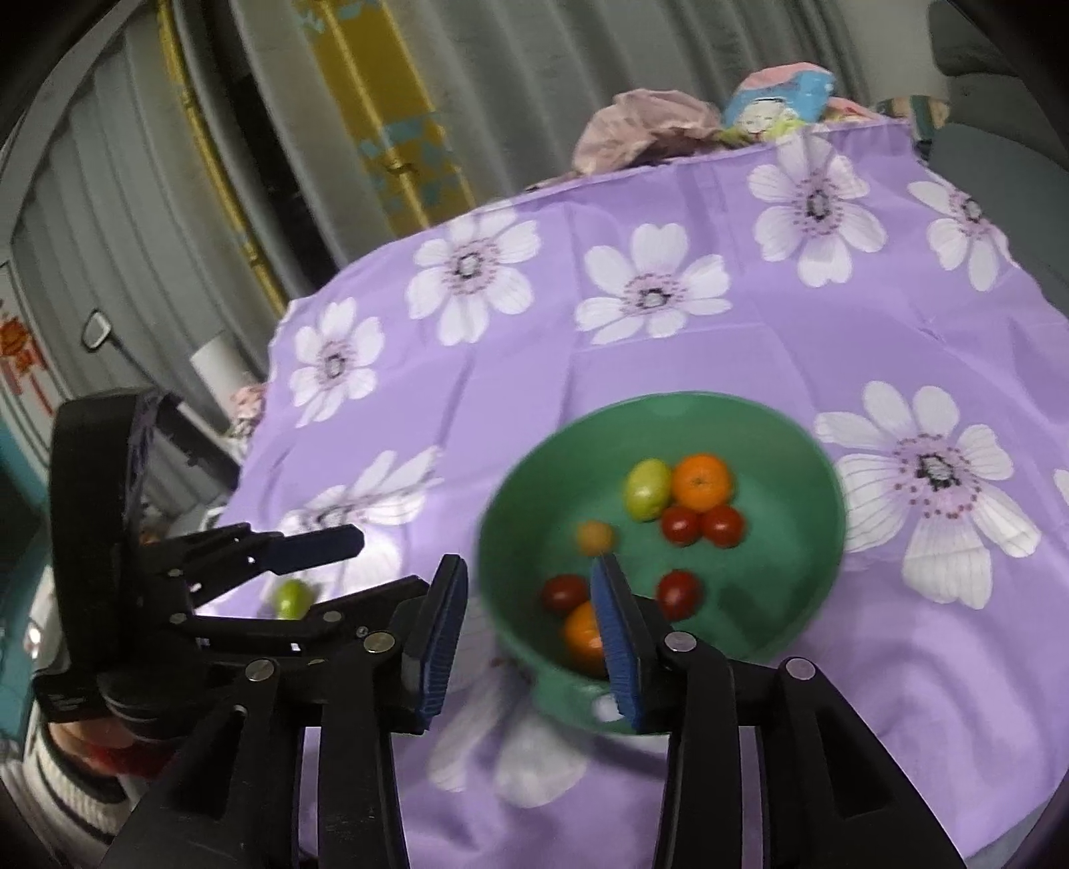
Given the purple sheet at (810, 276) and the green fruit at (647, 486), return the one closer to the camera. The green fruit
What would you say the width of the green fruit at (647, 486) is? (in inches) 1.4 in
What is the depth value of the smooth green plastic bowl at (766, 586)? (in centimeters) 21.5 cm
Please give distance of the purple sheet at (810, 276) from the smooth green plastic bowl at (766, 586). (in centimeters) 51.2 cm
